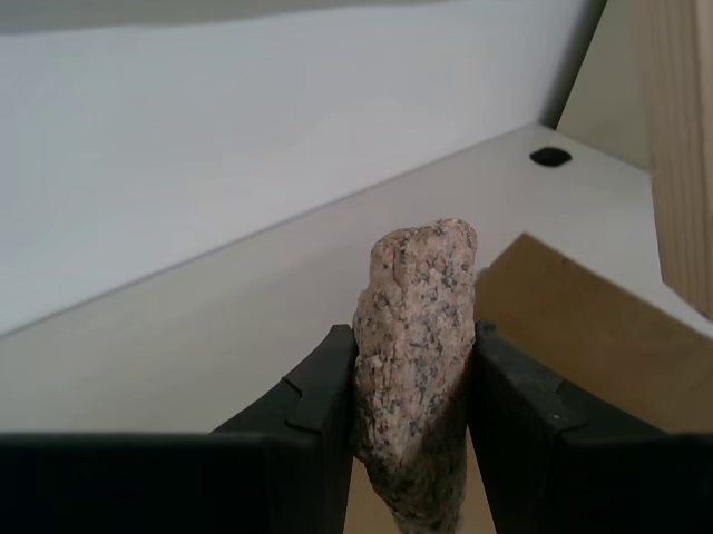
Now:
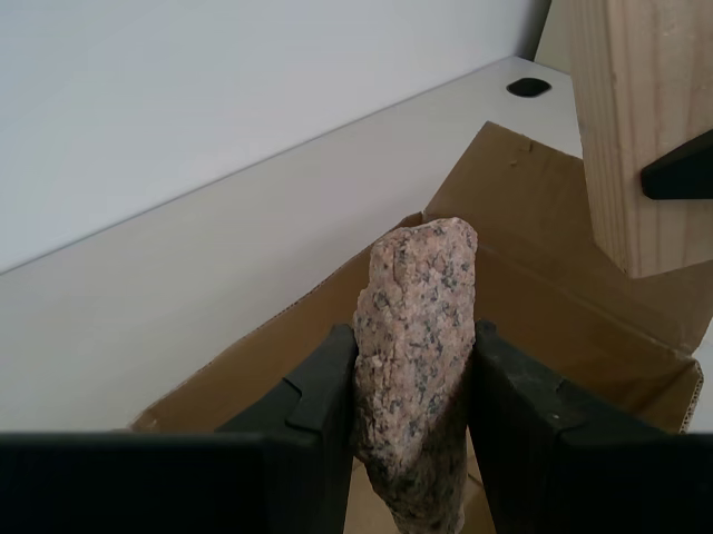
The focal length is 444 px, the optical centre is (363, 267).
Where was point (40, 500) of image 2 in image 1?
on the gripper
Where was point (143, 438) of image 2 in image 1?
on the gripper
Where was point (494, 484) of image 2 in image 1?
on the gripper
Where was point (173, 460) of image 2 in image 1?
on the gripper
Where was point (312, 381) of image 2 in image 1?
on the gripper
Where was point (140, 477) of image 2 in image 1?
on the gripper
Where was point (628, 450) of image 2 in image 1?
on the gripper
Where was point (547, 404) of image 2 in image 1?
on the gripper
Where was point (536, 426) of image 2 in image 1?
on the gripper
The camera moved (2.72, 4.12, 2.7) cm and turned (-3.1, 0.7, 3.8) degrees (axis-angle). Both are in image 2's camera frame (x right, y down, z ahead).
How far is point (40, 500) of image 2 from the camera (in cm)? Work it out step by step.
In image 1: it moves with the camera, so can't triangulate
Depth by eye: about 3.7 cm
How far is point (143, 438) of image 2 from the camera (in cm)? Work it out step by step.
In image 1: it moves with the camera, so can't triangulate
Depth by eye: about 3.6 cm
